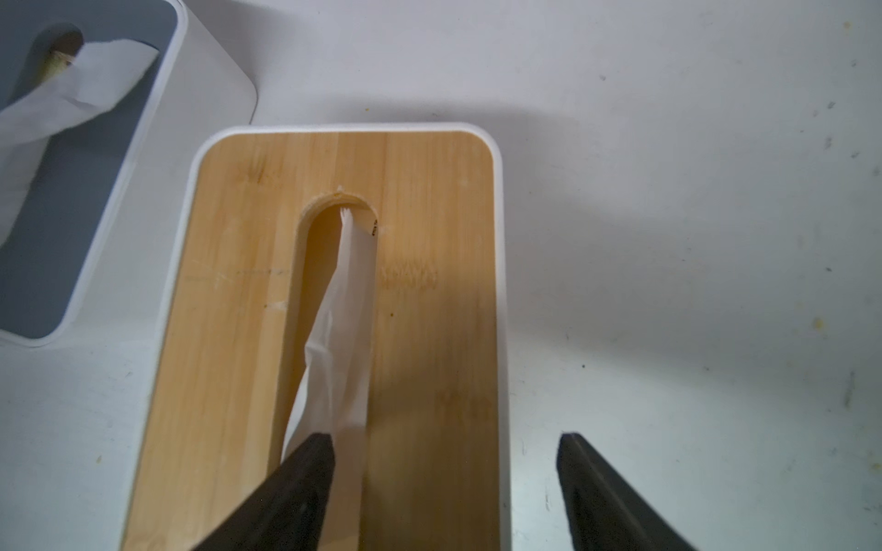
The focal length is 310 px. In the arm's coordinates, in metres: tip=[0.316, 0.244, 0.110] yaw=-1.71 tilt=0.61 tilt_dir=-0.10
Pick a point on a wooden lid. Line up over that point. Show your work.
Wooden lid: pixel (430, 285)
Going straight down, the gripper lands at: (443, 449)
Gap right in the image ≈ -0.005 m
Gap up in the image ≈ 0.047 m
Image right, in the arm's axes = (cos(yaw), sin(yaw)) = (cos(-1.71), sin(-1.71)) = (-0.139, -0.990)
Image up, in the arm's axes = (-sin(yaw), cos(yaw)) = (0.990, -0.139)
Move = gap right × image right + gap up × image up = -0.005 × (-0.139, -0.990) + 0.047 × (0.990, -0.139) = (0.047, -0.002) m
New position = tip + move = (0.316, 0.244) + (0.047, -0.002) = (0.363, 0.242) m
Length of the move = √(0.047² + (-0.002)²) = 0.047 m
Lined up before the move (within 0.02 m)? 0.047 ≥ 0.02, so no
